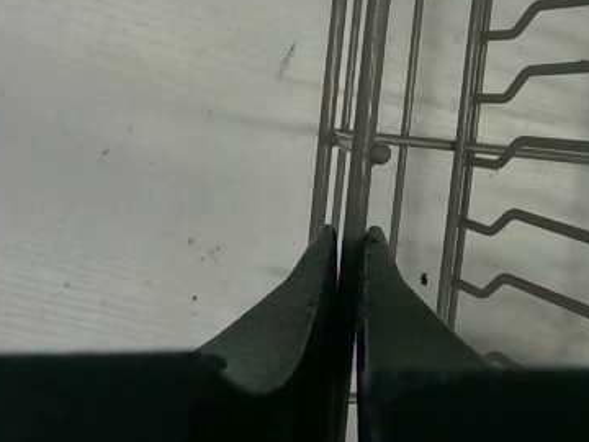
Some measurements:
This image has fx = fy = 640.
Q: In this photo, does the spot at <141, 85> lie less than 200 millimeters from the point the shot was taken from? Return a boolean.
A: False
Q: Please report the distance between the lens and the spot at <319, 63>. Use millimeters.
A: Approximately 287 millimeters.
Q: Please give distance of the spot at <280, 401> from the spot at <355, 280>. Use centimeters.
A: Approximately 9.2 centimeters.
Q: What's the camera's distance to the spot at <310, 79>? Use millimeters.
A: 288 millimeters.
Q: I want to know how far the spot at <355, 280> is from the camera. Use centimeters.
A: Close to 13.8 centimeters.
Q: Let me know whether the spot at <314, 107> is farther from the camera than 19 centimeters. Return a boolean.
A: True
